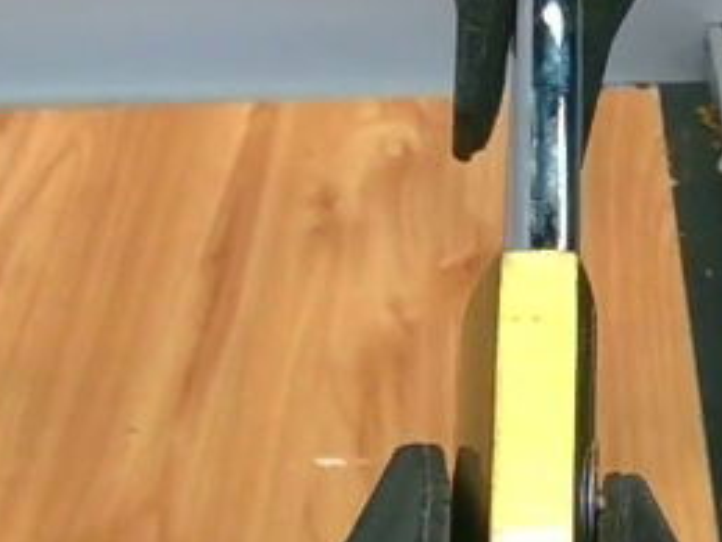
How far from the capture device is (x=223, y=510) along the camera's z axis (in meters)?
0.57

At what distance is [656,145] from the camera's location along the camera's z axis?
0.72 metres

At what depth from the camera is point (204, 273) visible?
2.250 ft

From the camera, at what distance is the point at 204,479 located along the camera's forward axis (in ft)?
1.91

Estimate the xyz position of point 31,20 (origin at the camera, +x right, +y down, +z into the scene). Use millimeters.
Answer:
(-217, -168, 864)

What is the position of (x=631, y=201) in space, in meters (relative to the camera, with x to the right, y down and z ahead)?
(0.159, -0.040, 0.687)

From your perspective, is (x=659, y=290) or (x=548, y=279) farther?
(x=659, y=290)

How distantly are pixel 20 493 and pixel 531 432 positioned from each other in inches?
20.17

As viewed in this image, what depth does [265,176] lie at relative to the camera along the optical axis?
2.439 ft

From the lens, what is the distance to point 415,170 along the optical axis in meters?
0.73

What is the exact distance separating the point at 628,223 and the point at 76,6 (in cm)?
41.2

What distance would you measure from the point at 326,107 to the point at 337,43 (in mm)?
79

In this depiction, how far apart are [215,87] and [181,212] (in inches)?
7.31

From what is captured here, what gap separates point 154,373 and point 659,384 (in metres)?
0.26

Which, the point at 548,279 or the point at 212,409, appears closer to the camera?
the point at 548,279

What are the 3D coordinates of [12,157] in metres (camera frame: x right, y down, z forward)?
(-0.210, -0.069, 0.785)

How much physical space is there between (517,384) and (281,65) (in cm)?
76.5

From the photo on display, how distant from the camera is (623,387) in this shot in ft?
1.92

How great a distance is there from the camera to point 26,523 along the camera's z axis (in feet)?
1.89

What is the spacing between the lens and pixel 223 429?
0.60m
